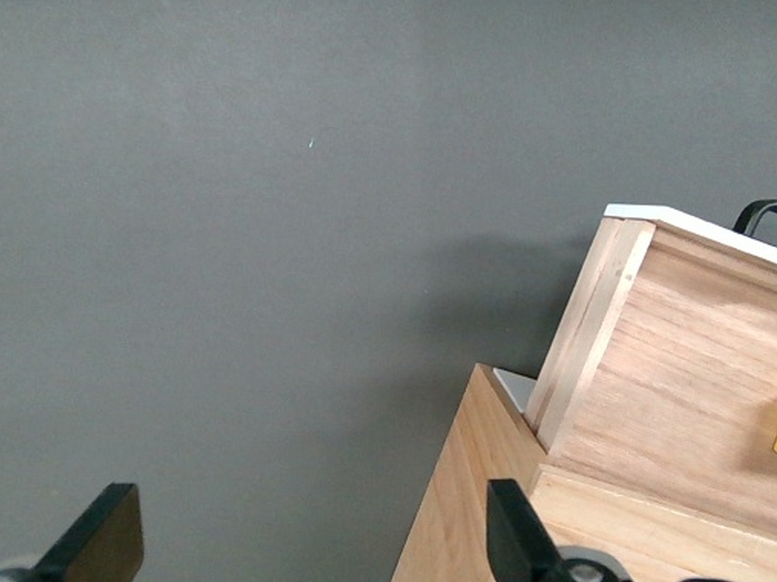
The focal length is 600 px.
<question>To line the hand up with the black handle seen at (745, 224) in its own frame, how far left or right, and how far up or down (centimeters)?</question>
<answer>Go 27.0 centimeters right and 9.0 centimeters up.</answer>
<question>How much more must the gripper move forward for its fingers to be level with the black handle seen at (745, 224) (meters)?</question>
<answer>0.237 meters more.</answer>
